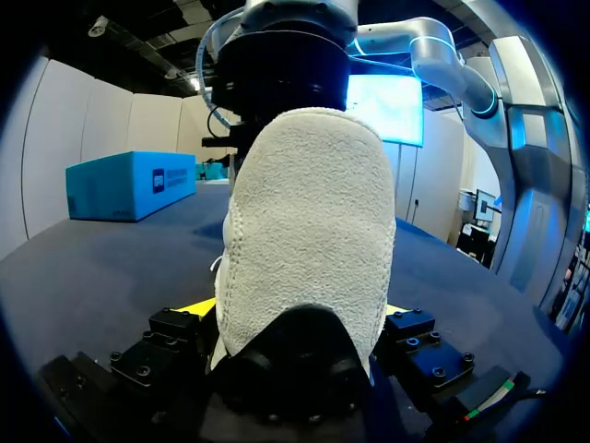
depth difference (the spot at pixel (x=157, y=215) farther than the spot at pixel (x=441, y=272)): 0.141 meters
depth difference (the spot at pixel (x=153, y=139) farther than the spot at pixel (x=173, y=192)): 1.430 meters
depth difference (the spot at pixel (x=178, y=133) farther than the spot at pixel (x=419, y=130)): 1.052 meters
